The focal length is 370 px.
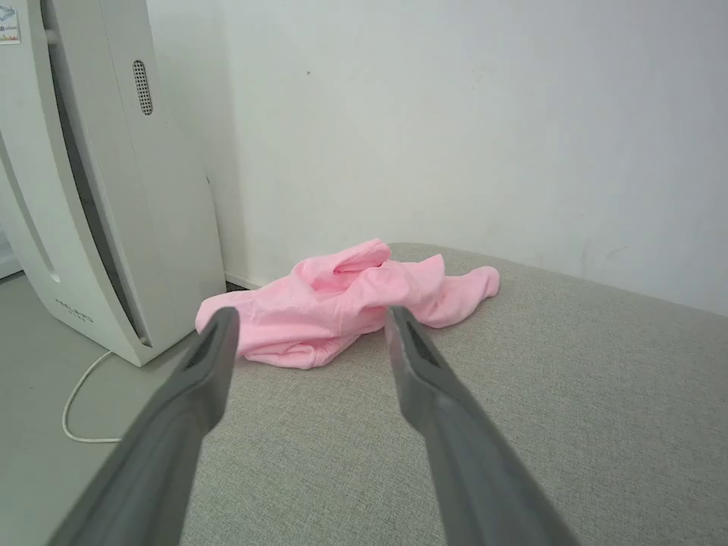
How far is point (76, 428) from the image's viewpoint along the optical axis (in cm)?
67.0

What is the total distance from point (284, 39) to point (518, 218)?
0.524 meters

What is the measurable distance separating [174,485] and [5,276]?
147.4 cm

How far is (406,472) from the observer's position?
0.248 metres

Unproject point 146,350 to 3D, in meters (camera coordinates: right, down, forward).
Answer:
(-0.481, 0.174, 0.795)

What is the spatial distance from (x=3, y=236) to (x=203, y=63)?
2.809 feet

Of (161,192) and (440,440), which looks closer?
(440,440)

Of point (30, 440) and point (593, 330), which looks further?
point (30, 440)

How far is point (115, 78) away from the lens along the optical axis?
1.779 feet

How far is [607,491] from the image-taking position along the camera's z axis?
0.784 ft

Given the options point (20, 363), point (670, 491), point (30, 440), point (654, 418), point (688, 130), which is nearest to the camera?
point (670, 491)

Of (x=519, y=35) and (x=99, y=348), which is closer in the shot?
(x=519, y=35)

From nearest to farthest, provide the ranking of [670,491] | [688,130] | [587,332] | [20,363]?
1. [670,491]
2. [587,332]
3. [688,130]
4. [20,363]

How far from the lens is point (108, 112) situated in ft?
1.804

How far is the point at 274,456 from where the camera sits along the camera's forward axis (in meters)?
0.260

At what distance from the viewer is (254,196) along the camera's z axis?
0.886 meters

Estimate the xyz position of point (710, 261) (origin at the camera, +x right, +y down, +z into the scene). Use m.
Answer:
(0.483, -0.017, 0.557)

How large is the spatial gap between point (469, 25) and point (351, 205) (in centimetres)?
36.6

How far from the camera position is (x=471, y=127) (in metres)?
0.613

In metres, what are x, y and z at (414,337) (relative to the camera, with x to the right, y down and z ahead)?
(0.012, 0.016, 0.094)

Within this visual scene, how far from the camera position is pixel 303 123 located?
73.7cm

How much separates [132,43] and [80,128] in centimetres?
15.9

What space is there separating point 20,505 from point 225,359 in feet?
2.513
